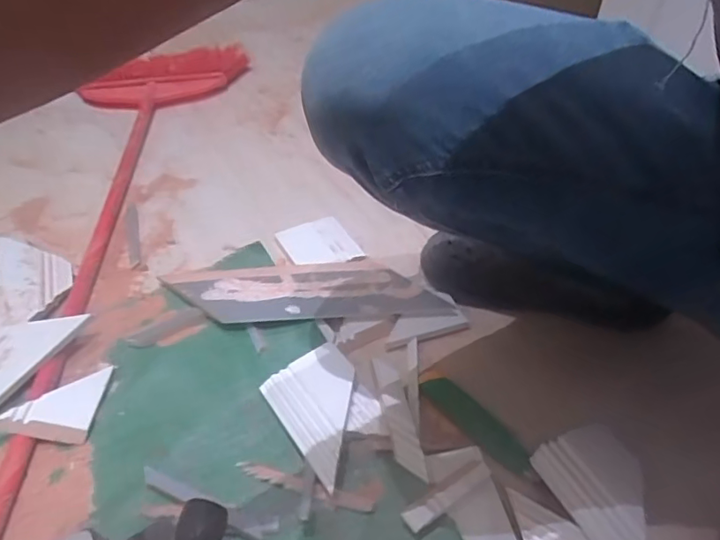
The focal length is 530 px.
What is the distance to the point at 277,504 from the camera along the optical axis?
0.519 metres

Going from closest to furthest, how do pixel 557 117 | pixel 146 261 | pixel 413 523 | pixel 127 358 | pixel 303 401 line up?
pixel 557 117 < pixel 413 523 < pixel 303 401 < pixel 127 358 < pixel 146 261

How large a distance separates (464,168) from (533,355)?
38.0cm

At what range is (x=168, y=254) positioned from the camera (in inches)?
30.44

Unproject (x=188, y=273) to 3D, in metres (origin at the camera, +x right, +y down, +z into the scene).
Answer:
(-0.239, 0.004, 0.728)

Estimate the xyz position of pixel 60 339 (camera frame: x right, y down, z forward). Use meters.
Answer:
(-0.351, 0.081, 0.607)

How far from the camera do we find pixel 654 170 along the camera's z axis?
367mm

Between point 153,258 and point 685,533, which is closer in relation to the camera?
point 685,533

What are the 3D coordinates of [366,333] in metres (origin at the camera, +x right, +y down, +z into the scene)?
(0.007, 0.078, 0.656)

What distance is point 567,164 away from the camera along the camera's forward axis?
14.14 inches

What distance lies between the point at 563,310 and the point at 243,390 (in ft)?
1.307

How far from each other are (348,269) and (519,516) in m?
0.354

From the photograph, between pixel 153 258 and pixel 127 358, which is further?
pixel 153 258

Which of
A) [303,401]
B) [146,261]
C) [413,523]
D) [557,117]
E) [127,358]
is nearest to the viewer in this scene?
[557,117]

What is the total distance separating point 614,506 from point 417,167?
0.373m

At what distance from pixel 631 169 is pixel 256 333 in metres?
0.447

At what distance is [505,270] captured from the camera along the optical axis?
2.158 ft

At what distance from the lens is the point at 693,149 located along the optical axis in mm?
365

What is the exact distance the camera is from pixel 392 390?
0.588 m

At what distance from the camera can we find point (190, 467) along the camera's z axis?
54.1 cm

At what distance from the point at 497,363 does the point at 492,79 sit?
0.404m

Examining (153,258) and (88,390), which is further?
(153,258)

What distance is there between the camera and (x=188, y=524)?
0.426 metres
